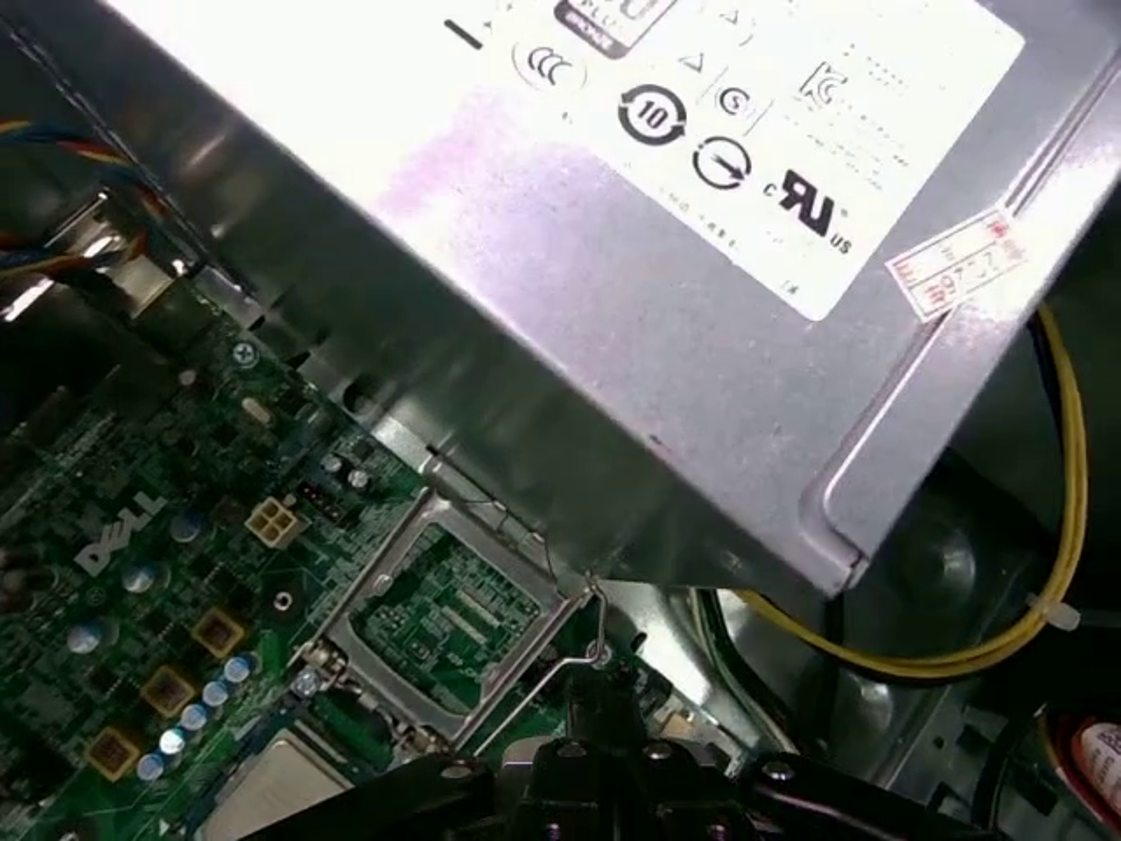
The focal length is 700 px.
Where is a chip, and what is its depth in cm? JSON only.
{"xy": [111, 752], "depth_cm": 17.1}
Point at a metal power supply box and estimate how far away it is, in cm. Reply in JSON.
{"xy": [687, 267], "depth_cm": 6.5}
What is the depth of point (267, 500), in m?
0.182
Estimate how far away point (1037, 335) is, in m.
0.141
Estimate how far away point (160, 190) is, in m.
0.146
